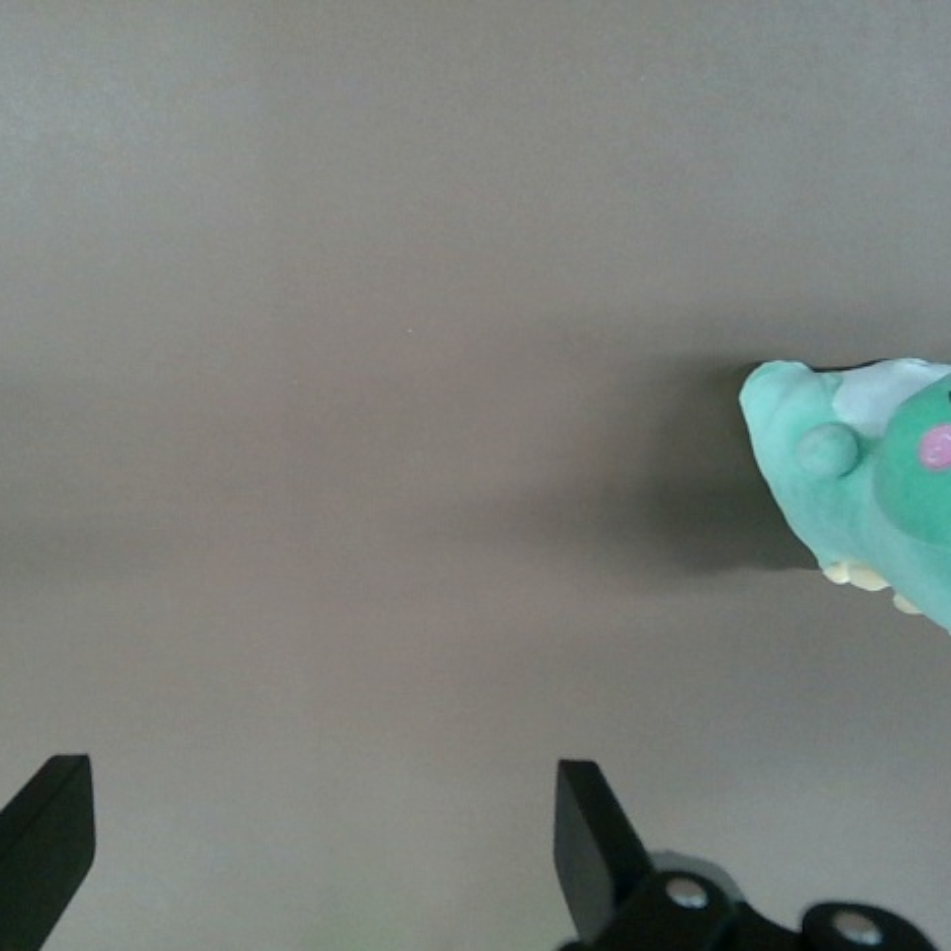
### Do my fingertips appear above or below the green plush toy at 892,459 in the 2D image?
below

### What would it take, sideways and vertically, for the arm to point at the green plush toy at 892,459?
22.0 cm right / 5.5 cm up

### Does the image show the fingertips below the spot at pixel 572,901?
no

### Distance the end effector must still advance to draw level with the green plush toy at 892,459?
~16.0 cm

